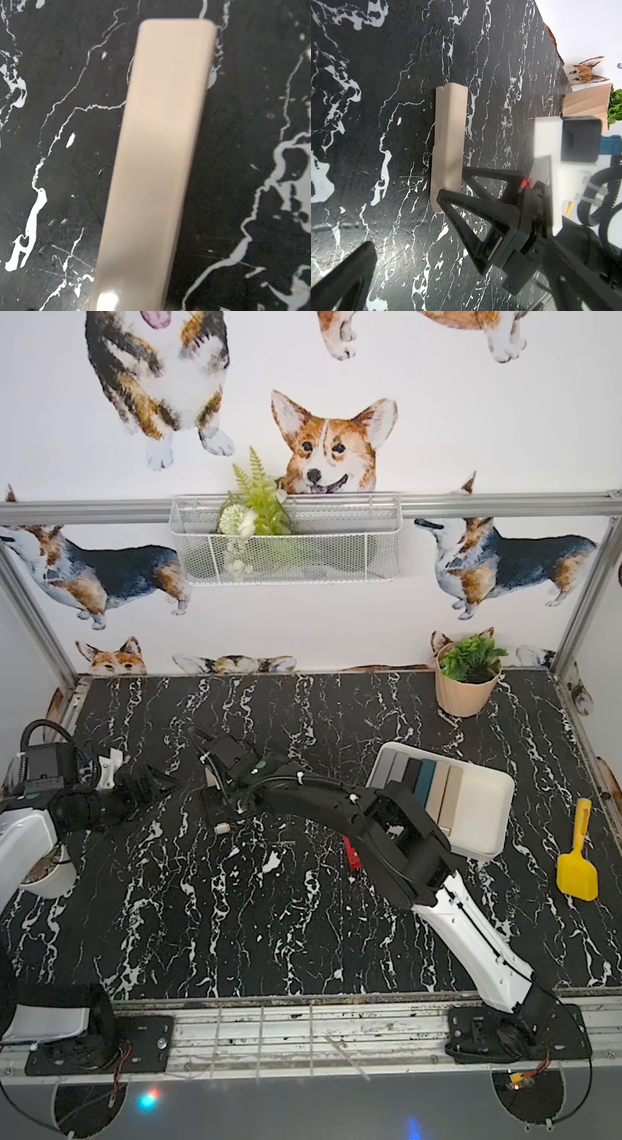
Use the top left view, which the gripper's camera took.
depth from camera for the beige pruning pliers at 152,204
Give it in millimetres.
86 mm, roughly.

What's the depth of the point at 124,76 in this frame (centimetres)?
Close to 13.0 cm.

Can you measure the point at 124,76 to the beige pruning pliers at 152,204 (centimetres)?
About 7.1 cm apart.

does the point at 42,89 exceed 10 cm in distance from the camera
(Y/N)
Y

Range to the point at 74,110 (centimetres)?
Somewhere near 13.4 cm.

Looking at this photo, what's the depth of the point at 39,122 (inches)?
About 5.4 in.

